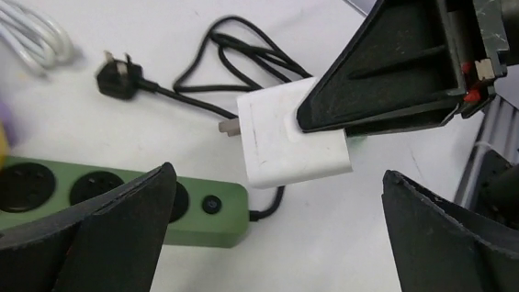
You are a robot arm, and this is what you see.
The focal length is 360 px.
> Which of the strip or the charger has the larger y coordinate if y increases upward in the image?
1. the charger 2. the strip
1. the charger
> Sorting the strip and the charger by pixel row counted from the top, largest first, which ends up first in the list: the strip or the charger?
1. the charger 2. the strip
2. the strip
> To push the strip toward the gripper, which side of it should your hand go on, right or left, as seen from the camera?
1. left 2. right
1. left
